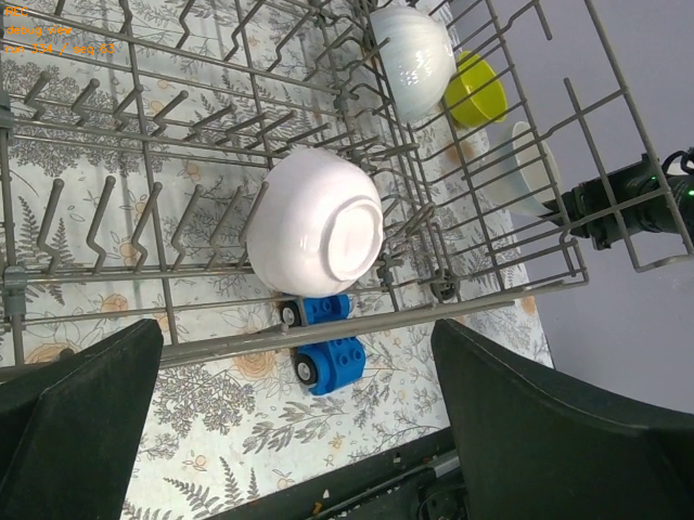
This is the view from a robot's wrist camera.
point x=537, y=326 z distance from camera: 70 cm
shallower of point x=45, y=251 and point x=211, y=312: point x=45, y=251
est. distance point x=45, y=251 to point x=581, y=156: 72 cm
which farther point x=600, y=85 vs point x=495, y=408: point x=600, y=85
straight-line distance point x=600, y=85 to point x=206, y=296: 66 cm
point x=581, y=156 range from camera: 74 cm
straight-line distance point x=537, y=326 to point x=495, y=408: 64 cm
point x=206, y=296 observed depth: 36 cm
